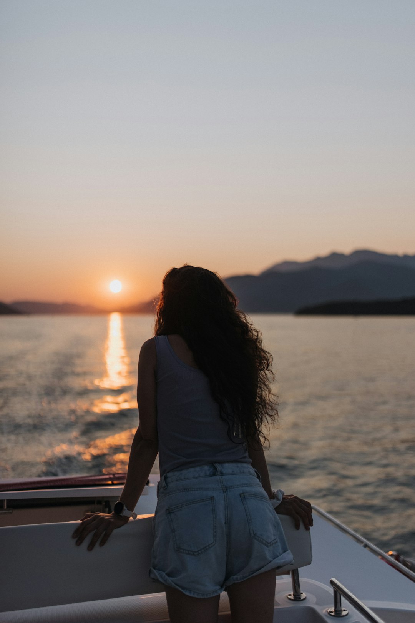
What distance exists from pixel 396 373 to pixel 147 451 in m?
32.5

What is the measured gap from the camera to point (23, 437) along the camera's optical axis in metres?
14.9

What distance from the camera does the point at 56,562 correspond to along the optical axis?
1.79 m

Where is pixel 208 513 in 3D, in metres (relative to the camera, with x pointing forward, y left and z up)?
(1.66, 0.00, -0.60)

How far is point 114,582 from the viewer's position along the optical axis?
1847 millimetres

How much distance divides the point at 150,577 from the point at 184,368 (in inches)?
27.7

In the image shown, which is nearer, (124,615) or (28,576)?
(28,576)

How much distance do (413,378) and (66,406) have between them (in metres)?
19.1

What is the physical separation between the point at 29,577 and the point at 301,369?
107ft

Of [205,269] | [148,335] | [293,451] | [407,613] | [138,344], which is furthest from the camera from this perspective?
[148,335]

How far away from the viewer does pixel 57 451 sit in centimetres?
1367

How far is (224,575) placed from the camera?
1.68 m

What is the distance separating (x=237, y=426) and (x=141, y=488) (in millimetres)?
387

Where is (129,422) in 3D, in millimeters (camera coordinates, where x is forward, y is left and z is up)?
(17000, 2358, -3353)

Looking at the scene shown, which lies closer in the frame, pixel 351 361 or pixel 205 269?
pixel 205 269

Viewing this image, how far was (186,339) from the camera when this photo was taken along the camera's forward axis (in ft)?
6.27

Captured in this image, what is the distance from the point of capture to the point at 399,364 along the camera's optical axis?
36.4 m

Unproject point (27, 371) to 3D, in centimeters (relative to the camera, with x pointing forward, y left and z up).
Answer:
(2703, 869, -289)

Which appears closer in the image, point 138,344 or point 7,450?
point 7,450

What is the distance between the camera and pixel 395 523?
948 cm

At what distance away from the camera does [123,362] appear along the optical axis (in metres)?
36.4

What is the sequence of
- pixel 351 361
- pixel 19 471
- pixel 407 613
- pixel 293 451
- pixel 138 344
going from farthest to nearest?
pixel 138 344 > pixel 351 361 > pixel 293 451 > pixel 19 471 > pixel 407 613

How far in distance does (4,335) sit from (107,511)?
185 feet
